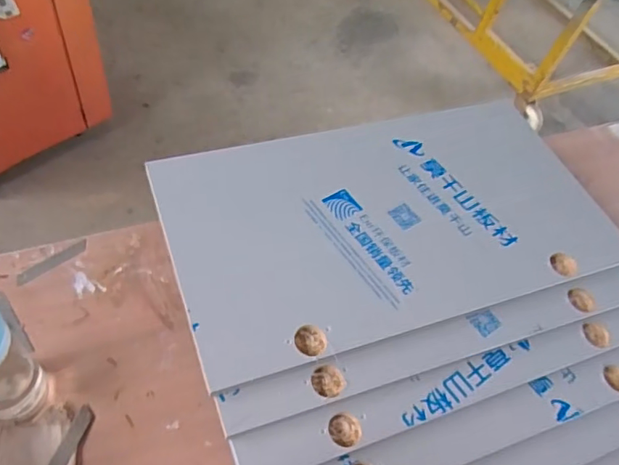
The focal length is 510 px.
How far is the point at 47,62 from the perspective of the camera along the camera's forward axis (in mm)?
1451

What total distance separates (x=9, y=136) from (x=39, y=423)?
1269 millimetres

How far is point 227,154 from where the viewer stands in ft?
2.197

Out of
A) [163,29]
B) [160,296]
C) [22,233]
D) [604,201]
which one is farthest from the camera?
[163,29]

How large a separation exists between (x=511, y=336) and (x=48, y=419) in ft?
1.835

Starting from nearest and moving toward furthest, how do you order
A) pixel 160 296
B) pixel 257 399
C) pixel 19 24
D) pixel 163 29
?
pixel 257 399 → pixel 160 296 → pixel 19 24 → pixel 163 29

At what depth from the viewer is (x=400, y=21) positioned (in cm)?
245.0

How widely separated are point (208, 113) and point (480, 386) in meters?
1.547

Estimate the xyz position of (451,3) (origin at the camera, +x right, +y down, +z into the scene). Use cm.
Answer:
(57.3, -92.9, 211.6)

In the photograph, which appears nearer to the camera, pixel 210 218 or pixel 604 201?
pixel 210 218

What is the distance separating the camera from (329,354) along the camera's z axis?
55.7 cm

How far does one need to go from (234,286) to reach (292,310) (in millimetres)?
71

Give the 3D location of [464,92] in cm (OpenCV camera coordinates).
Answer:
(65.8, -59.8, 222.8)

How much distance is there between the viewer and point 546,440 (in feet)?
2.014

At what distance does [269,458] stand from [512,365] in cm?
31.6

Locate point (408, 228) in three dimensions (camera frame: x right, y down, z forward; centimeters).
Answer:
(12.9, -0.5, 67.5)

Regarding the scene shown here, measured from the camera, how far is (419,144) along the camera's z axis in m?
0.760

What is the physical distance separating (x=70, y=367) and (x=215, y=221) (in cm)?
25.4

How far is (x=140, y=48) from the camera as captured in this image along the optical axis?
2029 millimetres

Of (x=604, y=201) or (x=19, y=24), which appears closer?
(x=604, y=201)

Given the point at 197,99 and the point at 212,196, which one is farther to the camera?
the point at 197,99

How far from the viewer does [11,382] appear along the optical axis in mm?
557

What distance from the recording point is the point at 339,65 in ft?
7.128
